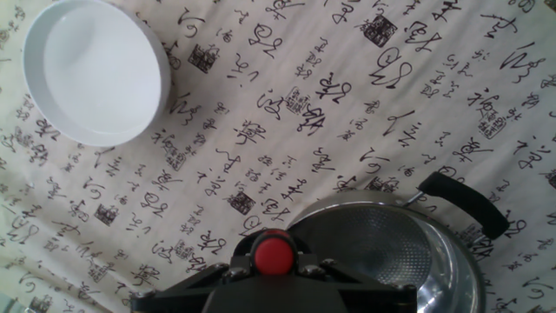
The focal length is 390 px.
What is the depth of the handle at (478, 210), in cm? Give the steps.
Actual span ≈ 10.4 cm
Edges: (428, 176), (506, 230)
Span in the image = √((506 - 428)² + (230 - 176)²) = 95 px
Distance = focal length · actual span / span in the image = 390 · 10.4 / 95 = 42.7 cm
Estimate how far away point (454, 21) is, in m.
0.470
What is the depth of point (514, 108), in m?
0.491
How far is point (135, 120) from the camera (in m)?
0.530
